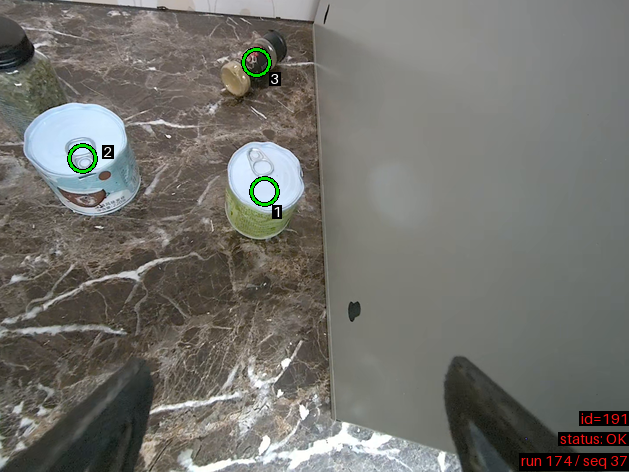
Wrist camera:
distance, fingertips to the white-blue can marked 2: 0.25 meters
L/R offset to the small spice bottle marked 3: Left: 0.05 meters
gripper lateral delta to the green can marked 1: Left: 0.03 meters
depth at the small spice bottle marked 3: 0.39 meters
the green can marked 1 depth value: 0.28 meters
